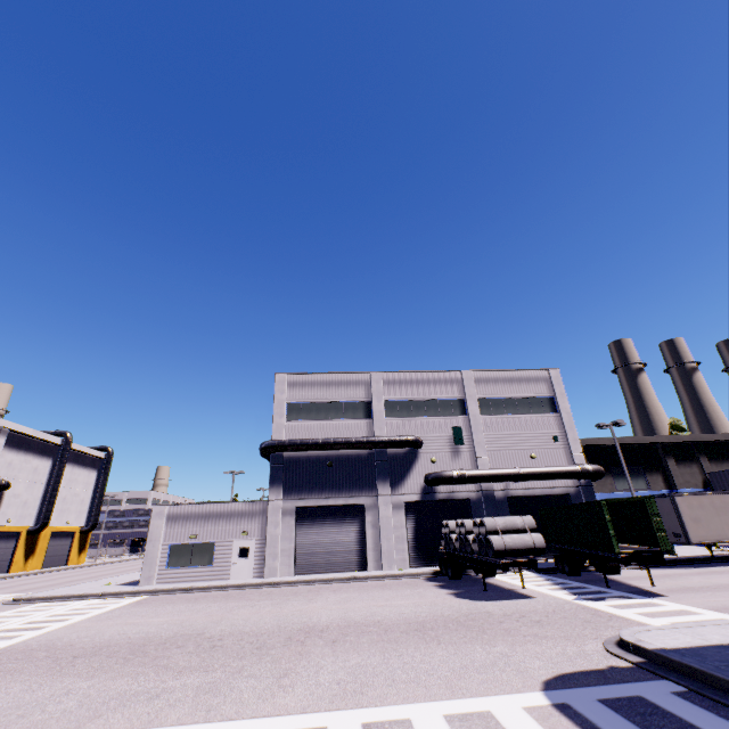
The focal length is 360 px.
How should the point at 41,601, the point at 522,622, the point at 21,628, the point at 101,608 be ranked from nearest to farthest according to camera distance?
the point at 522,622 < the point at 21,628 < the point at 101,608 < the point at 41,601

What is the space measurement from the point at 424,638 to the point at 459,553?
10.5 meters

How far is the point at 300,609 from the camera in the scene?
50.2 feet

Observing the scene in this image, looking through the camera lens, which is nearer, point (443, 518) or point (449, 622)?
point (449, 622)

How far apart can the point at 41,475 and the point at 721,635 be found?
2484 inches

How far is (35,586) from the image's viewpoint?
29.9 m

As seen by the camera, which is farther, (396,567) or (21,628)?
(396,567)

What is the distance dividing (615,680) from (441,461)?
70.9 ft

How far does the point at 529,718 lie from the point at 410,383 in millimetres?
25694

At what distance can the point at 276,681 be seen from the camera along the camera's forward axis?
8016 mm

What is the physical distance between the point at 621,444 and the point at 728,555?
61.6ft

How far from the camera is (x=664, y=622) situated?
1084cm

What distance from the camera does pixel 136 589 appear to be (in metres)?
22.3

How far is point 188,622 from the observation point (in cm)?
1409

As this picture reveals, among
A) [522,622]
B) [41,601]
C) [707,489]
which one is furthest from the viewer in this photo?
[707,489]

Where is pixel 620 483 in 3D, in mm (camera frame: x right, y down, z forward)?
(27756, 12920, 39562)

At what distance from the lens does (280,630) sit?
40.1 feet

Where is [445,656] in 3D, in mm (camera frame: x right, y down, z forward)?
(2007, 7202, 8984)

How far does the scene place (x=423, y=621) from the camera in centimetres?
1242

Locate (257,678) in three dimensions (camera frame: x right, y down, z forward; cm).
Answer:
(-241, 711, 826)

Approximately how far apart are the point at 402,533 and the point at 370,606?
459 inches

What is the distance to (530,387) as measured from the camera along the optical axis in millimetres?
31953

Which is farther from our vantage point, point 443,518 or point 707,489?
point 707,489
